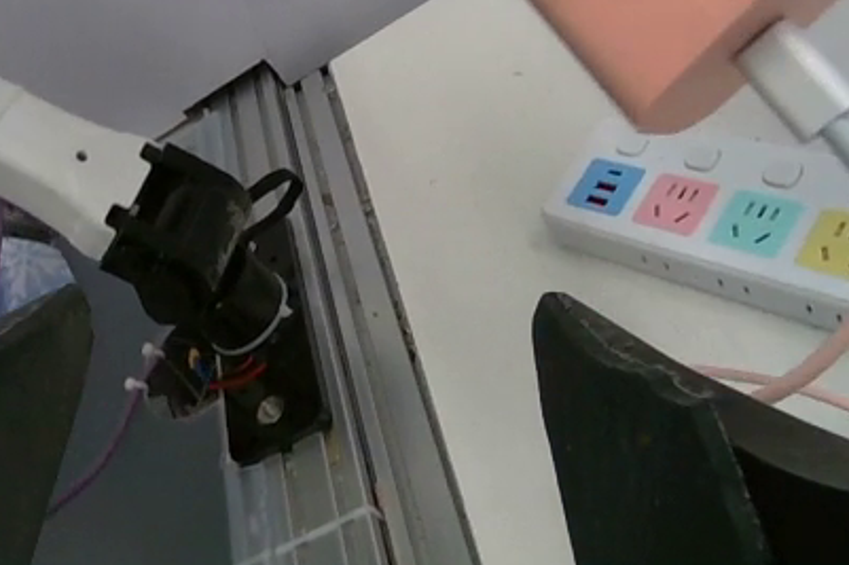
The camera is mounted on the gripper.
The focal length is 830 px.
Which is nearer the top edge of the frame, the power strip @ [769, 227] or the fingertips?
the power strip @ [769, 227]
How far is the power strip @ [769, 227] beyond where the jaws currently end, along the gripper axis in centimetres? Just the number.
16.3
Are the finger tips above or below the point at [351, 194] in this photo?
below
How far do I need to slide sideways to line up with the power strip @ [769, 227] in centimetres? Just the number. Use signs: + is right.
20.6
